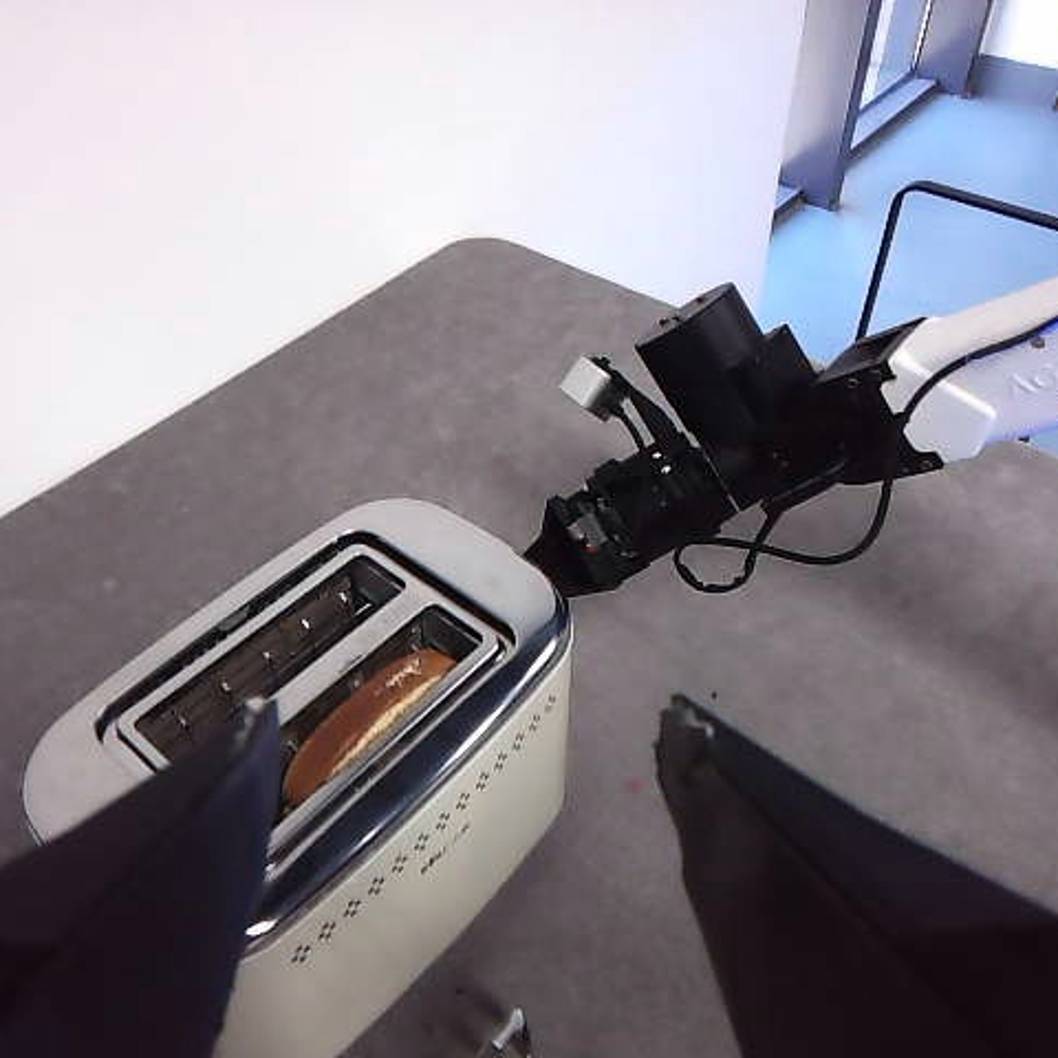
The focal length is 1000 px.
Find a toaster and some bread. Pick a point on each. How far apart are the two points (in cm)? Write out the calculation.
Toaster: at (391, 858), depth: about 42.3 cm
Bread: at (395, 688), depth: about 45.7 cm
Gap in the image plane: about 6.6 cm
Depth gap = 45.7 - 42.3 = 3.4 cm
Total distance = sqrt(gap in the image plane^2 + depth gap^2) = sqrt(6.6^2 + 3.4^2) = 7.4 cm
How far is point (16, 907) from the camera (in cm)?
8.0
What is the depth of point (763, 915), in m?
0.098
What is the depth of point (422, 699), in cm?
44.9
